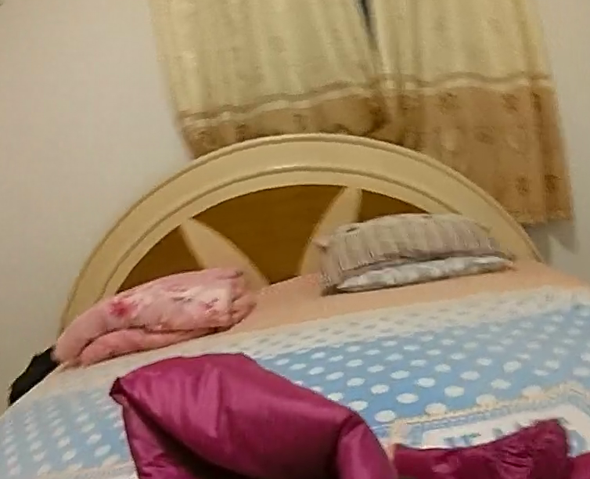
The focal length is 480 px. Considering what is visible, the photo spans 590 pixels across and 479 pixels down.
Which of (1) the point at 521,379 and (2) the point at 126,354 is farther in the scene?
(2) the point at 126,354

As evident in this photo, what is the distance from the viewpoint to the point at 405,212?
1.707 meters

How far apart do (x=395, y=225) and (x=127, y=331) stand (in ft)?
2.906

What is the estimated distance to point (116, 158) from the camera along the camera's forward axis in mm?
1790

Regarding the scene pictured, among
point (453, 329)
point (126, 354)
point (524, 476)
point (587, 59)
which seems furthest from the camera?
point (587, 59)

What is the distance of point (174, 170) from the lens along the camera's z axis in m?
1.783

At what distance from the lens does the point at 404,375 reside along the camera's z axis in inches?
28.82

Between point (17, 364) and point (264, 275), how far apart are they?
1.191m

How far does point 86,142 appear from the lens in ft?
5.872

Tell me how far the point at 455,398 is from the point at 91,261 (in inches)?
59.38

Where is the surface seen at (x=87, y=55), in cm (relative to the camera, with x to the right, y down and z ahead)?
(-86.2, -80.5, 177.2)

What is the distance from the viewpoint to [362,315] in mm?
1153

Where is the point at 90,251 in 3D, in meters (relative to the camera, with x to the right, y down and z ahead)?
(-0.813, 0.007, 1.804)

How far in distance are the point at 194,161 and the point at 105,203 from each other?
40.4 cm

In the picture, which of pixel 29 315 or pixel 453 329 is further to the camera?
pixel 29 315

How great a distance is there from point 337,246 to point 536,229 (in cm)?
83.6

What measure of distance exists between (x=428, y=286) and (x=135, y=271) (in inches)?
41.38

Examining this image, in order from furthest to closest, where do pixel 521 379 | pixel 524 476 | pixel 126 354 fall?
pixel 126 354, pixel 521 379, pixel 524 476

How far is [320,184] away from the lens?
5.597 ft

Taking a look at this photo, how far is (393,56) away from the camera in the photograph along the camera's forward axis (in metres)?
1.674

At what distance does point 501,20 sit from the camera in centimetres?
165.3

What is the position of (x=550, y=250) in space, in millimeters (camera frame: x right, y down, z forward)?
(1015, 2, 1751)
